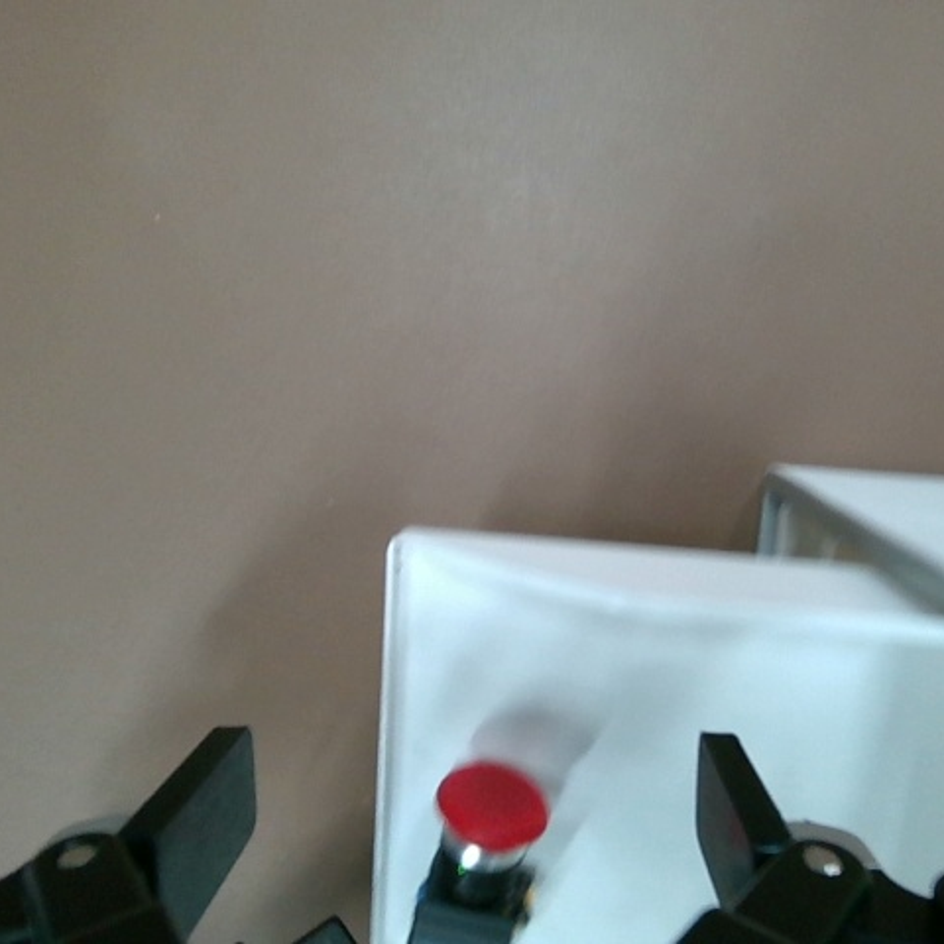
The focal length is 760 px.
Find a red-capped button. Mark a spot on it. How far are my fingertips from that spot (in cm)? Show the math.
Where the fingertips would meet: at (481, 752), depth ≈ 16.4 cm
Red-capped button: at (494, 807), depth ≈ 25.6 cm
Forward = object depth - fingertip depth = 25.6 - 16.4 = 9.2 cm
Right of the fingertips ≈ -0.2 cm
Down from the fingertips ≈ 5.3 cm
Straight-line distance = √(forward² + right² + down²) = √(9.2² + (-0.2)² + 5.3²) = 10.6 cm
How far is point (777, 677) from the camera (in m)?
0.252
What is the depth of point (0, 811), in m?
0.450
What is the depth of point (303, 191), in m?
0.377
